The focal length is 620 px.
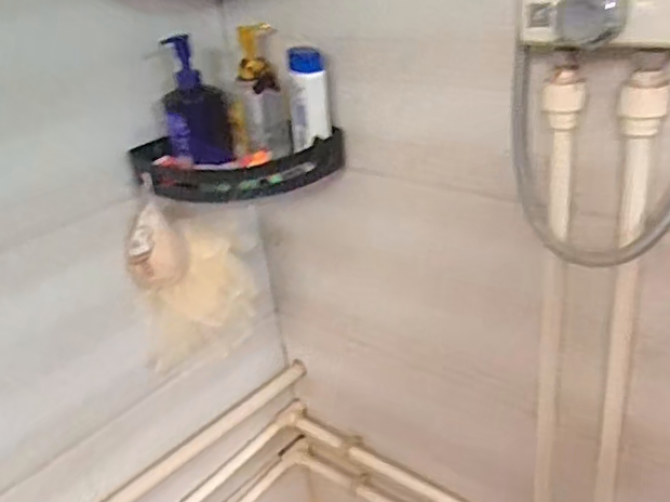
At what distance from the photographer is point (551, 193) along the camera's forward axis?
0.63 metres

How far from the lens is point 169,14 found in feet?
2.79

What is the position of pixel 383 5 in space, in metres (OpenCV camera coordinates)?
(0.058, -0.297, 0.758)

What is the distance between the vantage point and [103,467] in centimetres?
89.7

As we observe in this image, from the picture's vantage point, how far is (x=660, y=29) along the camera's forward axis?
1.587 feet

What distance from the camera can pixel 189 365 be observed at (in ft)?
3.22

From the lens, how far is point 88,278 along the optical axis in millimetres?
844

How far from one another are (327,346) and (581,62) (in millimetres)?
691

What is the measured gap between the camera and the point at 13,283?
0.78 meters

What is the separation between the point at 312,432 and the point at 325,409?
53 millimetres

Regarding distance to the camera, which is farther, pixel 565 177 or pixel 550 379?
pixel 550 379

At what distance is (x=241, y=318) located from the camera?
0.88 meters

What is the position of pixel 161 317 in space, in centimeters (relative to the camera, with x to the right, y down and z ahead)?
(-25.4, 9.7, 91.3)

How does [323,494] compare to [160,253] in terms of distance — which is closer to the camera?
[160,253]

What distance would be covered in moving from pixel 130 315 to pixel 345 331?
356 millimetres

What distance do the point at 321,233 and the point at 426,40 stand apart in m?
0.34

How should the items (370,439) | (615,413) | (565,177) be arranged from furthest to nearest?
(370,439) → (615,413) → (565,177)

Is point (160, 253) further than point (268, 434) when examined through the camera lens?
No

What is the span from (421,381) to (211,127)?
509 mm

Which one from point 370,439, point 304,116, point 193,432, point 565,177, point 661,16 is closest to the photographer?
point 661,16

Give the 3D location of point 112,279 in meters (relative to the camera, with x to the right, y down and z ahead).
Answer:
(-0.308, 0.040, 0.865)

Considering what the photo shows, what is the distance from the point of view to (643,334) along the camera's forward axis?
665 millimetres

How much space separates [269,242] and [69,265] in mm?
325
